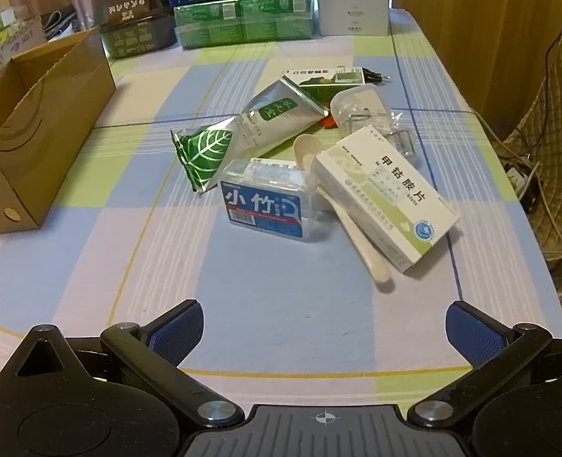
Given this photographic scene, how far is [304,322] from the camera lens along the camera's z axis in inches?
11.01

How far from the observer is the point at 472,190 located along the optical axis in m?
0.349

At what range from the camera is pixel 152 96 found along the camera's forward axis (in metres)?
0.557

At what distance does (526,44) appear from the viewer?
738 mm

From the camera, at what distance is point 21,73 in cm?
53.4

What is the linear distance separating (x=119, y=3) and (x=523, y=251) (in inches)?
30.79

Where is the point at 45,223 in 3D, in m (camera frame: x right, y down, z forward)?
(-0.291, -0.003, 0.388)

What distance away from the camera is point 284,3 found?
1.896 ft

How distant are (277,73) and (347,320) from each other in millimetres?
428

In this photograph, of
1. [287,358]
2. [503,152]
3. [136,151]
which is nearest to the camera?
[287,358]

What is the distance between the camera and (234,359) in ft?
0.871

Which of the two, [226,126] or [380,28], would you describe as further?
[380,28]

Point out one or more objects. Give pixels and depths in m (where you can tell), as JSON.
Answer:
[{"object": "clear plastic container", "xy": [365, 114]}, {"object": "white plastic spoon", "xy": [351, 228], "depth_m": 0.301}, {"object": "blue label", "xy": [266, 200], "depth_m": 0.311}]

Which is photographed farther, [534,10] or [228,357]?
[534,10]

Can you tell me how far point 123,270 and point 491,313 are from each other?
12.93 inches

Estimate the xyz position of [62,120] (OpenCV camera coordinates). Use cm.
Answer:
(-30.5, -14.3, 43.0)

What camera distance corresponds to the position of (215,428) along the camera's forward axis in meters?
0.056

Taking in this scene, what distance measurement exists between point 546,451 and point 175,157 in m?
0.453
